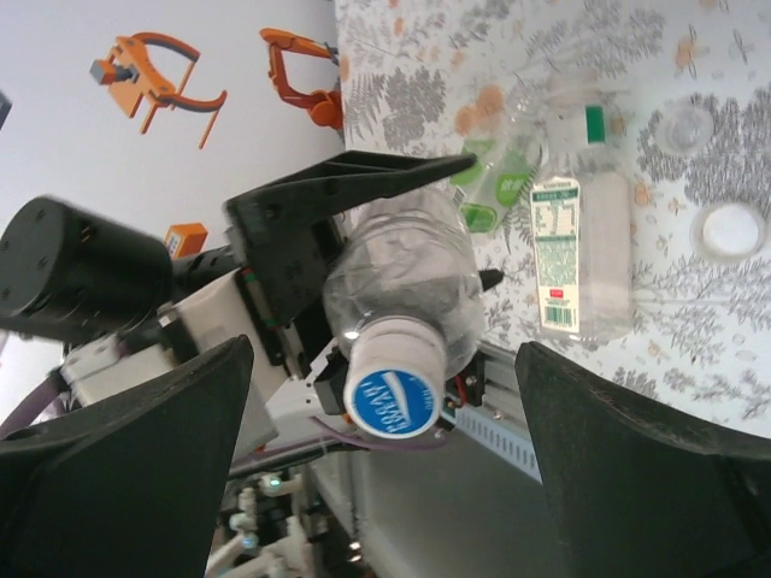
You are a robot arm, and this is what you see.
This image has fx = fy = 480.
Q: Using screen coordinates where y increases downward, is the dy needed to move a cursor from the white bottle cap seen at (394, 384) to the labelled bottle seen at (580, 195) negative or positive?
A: Negative
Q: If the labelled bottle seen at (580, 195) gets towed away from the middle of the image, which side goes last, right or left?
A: Left
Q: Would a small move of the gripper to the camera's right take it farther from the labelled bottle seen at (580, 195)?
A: No
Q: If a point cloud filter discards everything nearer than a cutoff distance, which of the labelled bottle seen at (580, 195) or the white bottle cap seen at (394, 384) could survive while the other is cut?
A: The labelled bottle
